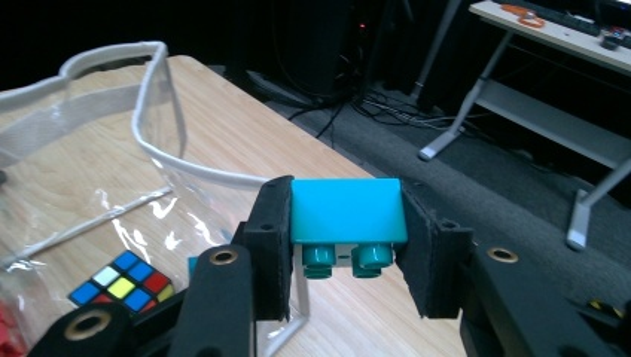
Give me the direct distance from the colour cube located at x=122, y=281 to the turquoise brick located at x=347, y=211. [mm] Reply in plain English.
Between the colour cube located at x=122, y=281 and the turquoise brick located at x=347, y=211, the distance is 262 mm.
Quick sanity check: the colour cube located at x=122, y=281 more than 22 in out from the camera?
no
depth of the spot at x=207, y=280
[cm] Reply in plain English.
From the viewpoint of this photo, the spot at x=207, y=280 is 6.0 cm away.
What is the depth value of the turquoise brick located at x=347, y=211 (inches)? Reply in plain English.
The z-distance from the camera to the turquoise brick located at x=347, y=211 is 3.5 in.
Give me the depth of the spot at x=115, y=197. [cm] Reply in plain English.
From where the picture was taken, the spot at x=115, y=197 is about 40.1 cm away.
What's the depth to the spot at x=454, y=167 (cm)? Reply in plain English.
In this image, the depth of the spot at x=454, y=167 is roughly 178.2 cm.
